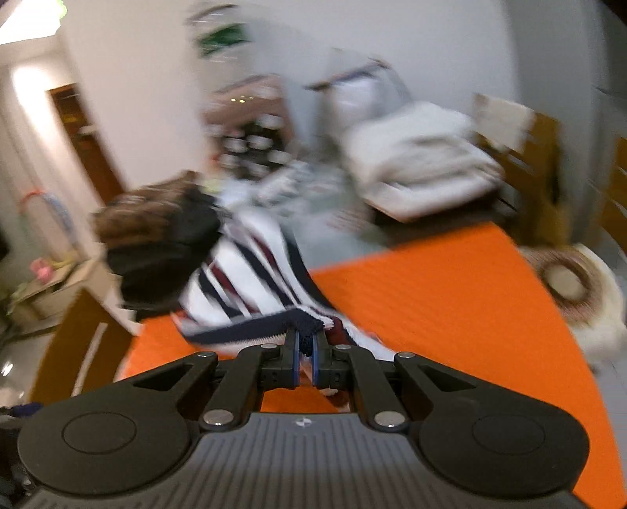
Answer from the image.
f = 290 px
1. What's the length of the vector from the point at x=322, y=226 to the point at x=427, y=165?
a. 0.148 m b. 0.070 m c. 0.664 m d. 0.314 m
d
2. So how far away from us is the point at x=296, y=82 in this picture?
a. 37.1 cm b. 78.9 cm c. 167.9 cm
b
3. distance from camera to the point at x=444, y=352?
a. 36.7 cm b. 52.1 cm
a
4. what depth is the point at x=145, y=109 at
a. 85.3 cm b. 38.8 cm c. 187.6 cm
a
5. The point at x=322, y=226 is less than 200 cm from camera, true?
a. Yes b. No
a
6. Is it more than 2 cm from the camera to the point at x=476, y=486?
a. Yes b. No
a
